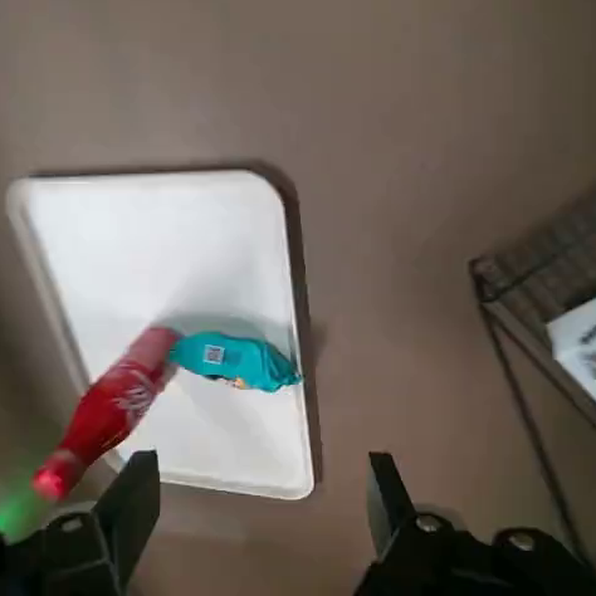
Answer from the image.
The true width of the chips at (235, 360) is 39 millimeters.
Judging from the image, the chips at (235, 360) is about 122 millimeters long.
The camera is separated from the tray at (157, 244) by 447 millimeters.
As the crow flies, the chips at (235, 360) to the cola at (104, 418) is 122 millimeters.
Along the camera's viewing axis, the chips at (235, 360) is 450 millimeters out.
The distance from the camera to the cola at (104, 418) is 387 millimeters.
